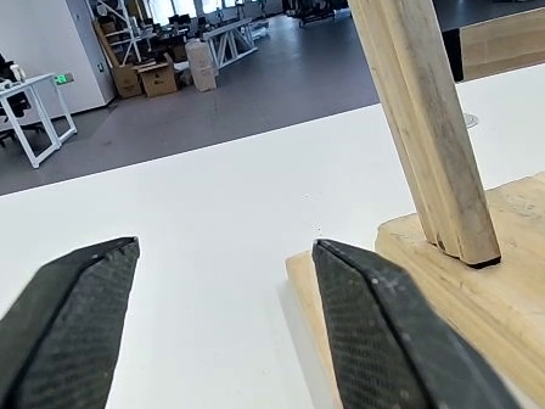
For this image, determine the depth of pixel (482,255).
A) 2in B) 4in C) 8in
C

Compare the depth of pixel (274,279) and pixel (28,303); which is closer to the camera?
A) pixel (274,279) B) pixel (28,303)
B

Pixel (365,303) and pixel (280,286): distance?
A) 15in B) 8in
B

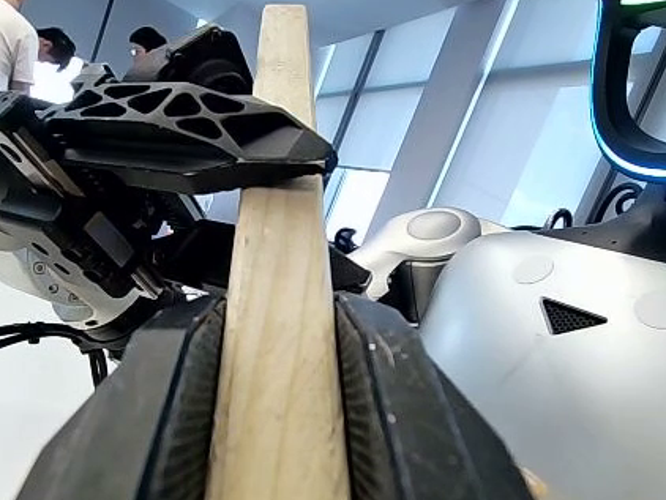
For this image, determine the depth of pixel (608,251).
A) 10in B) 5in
A

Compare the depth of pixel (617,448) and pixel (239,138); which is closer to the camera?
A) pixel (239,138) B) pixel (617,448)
A

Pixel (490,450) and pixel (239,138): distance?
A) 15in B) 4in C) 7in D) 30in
B

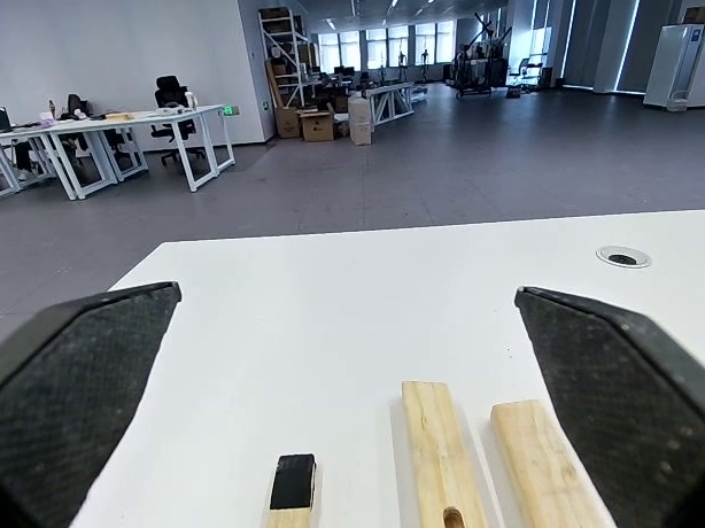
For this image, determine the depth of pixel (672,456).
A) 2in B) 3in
A

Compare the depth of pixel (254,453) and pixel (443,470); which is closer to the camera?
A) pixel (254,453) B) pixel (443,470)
B

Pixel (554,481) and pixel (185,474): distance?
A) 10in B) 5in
A

